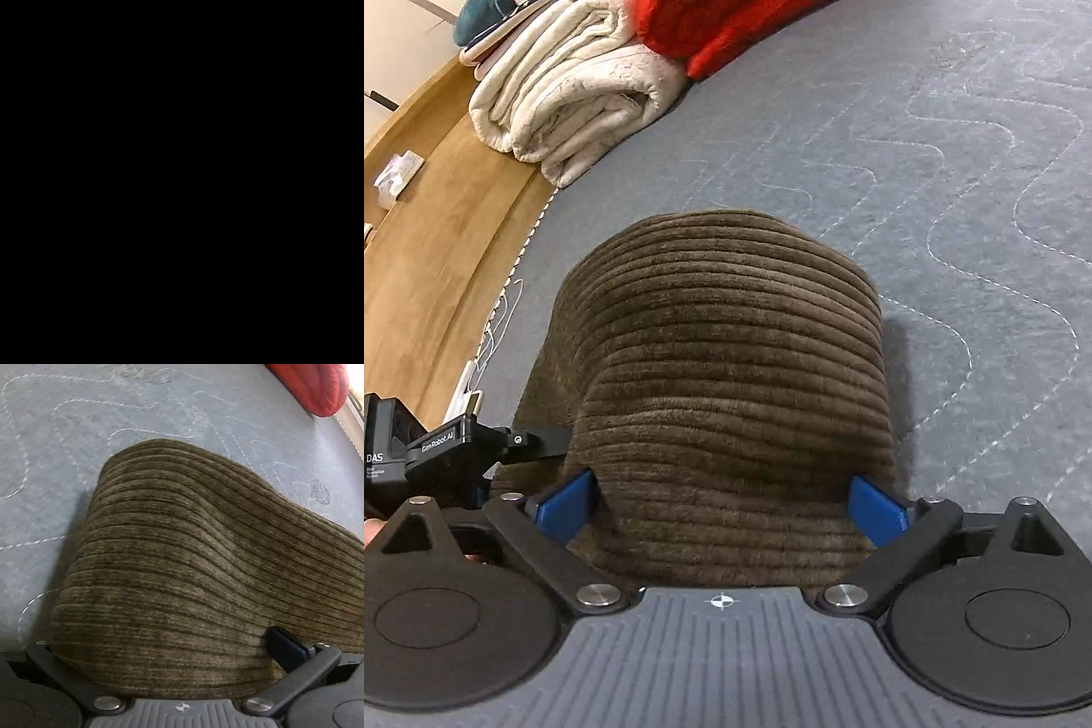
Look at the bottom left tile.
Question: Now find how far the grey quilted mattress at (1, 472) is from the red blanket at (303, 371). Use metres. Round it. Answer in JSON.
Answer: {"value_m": 0.83}

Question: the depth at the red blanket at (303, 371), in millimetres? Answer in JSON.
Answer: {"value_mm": 588}

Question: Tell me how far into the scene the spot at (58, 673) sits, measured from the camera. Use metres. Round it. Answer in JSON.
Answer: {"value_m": 0.07}

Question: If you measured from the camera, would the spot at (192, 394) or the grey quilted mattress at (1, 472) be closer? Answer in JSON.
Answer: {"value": "grey quilted mattress at (1, 472)"}

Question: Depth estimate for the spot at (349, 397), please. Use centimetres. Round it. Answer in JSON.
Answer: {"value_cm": 105}

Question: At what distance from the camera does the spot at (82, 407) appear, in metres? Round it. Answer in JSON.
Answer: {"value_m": 0.18}

